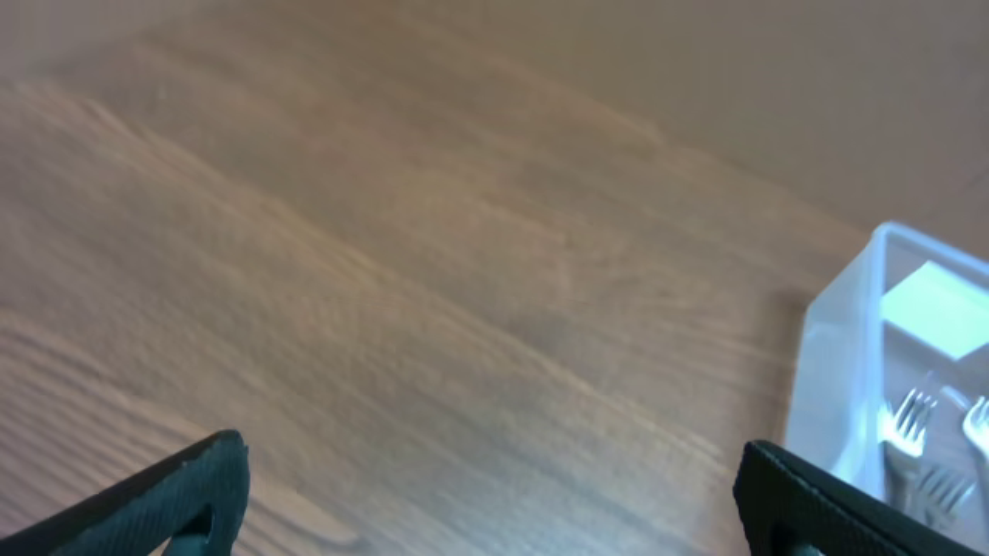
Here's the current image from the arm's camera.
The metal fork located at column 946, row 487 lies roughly 44.7 cm from the fingertips.
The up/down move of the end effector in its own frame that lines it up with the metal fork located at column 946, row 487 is 22.7 cm down.
